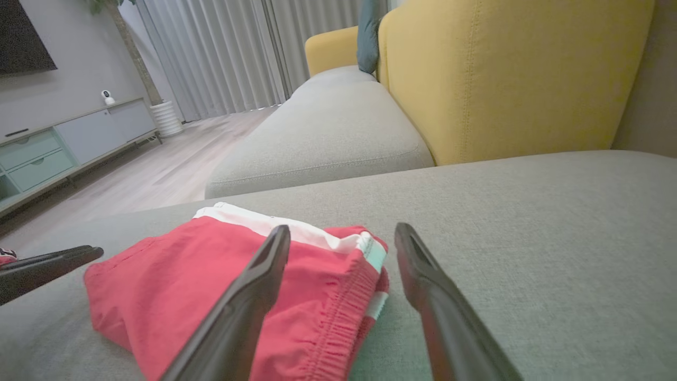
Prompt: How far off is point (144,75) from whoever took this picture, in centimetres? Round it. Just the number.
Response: 285

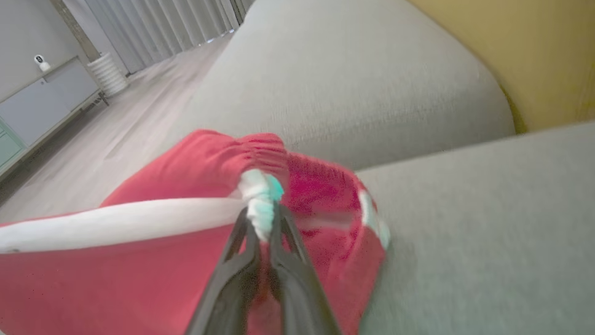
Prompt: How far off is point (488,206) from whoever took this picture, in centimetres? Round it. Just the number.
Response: 20

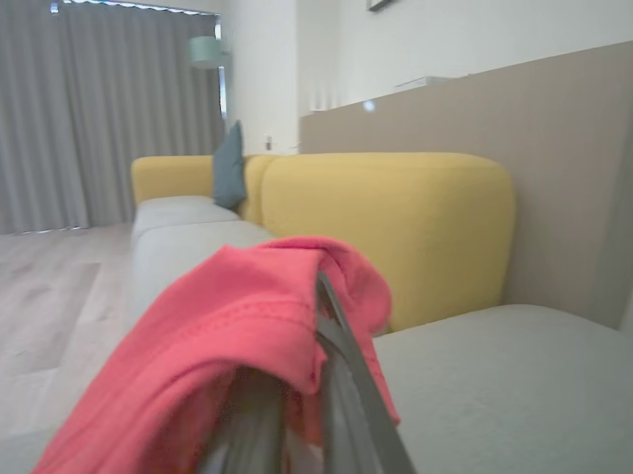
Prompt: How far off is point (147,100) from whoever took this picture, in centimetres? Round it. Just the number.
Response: 323

